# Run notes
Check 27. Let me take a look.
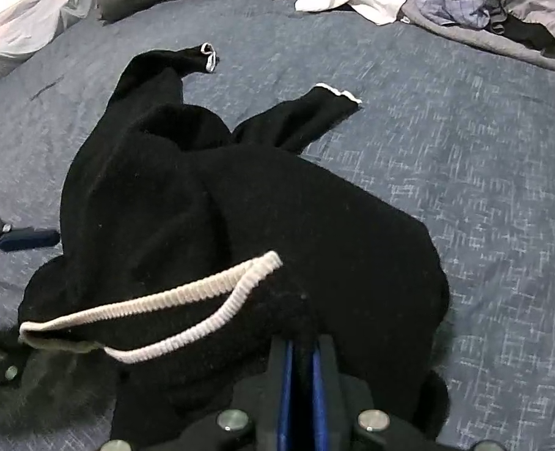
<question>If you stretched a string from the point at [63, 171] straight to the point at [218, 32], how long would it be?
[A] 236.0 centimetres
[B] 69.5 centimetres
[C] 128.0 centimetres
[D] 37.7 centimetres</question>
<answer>D</answer>
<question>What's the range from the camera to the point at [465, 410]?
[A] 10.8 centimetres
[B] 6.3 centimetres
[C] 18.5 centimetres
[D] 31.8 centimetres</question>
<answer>C</answer>
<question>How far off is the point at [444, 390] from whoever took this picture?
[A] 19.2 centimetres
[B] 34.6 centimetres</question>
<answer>A</answer>
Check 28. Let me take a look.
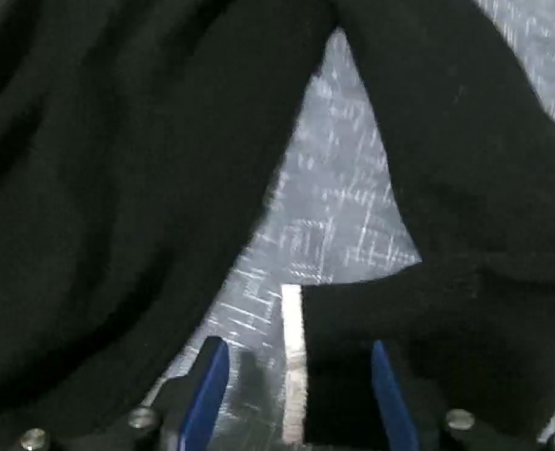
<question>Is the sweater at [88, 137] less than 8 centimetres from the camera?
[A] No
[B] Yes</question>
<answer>A</answer>
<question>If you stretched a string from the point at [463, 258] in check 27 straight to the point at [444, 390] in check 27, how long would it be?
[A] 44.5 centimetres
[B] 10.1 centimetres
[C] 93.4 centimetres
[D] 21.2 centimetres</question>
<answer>B</answer>
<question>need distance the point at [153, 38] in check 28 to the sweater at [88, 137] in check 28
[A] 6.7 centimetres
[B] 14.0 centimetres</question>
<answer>A</answer>
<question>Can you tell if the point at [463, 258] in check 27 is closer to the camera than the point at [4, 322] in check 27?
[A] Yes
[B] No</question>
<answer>A</answer>
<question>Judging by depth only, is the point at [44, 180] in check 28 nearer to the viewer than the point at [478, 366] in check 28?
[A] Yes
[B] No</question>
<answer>B</answer>
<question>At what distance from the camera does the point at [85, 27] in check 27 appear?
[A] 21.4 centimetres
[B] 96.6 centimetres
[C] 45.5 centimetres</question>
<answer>B</answer>
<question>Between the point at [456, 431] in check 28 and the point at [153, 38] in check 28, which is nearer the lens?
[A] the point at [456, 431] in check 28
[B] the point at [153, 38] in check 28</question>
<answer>A</answer>
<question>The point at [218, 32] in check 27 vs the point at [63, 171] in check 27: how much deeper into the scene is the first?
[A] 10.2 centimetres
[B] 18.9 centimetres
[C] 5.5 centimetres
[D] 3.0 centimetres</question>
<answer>B</answer>
